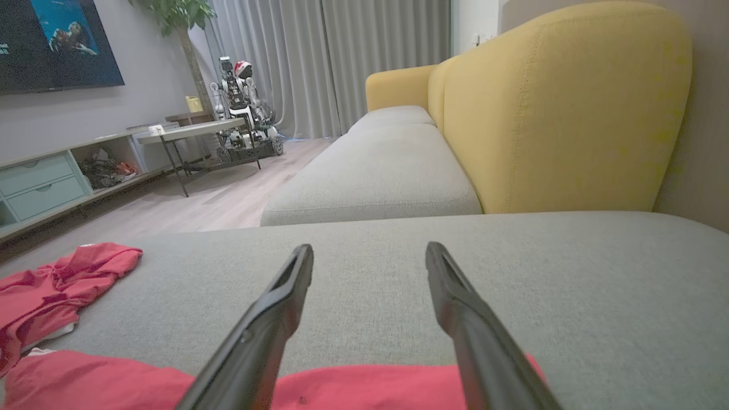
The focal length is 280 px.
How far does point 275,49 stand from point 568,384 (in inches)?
165.63

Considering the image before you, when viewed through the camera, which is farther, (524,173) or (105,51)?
(105,51)

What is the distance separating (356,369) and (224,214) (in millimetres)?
1685

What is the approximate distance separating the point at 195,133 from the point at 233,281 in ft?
6.952

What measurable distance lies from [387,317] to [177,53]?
13.049 ft

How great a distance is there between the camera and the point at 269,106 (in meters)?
3.791

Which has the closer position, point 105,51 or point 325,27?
point 105,51

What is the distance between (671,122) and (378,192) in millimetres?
546

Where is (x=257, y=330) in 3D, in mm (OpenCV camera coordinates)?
(-28, 26, 73)

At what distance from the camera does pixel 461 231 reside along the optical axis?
403mm

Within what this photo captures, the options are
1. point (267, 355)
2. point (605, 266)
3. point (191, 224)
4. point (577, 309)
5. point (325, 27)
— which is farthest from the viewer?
point (325, 27)

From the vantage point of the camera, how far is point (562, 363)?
0.208 metres

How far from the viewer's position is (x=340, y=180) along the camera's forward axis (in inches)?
29.71

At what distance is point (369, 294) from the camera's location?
0.297 metres

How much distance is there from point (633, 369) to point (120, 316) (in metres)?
0.503

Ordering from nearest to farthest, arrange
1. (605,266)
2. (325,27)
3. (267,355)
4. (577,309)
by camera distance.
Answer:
(267,355), (577,309), (605,266), (325,27)

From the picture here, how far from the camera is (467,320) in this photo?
2.90 inches

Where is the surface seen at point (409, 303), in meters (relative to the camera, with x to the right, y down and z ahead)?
(0.044, 0.075, 0.279)

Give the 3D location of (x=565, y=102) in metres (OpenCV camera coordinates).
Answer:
(0.339, -0.213, 0.464)

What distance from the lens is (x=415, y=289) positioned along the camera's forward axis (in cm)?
29.7

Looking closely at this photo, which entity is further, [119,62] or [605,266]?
[119,62]

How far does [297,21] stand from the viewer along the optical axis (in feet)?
10.750

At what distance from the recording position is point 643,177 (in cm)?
49.8
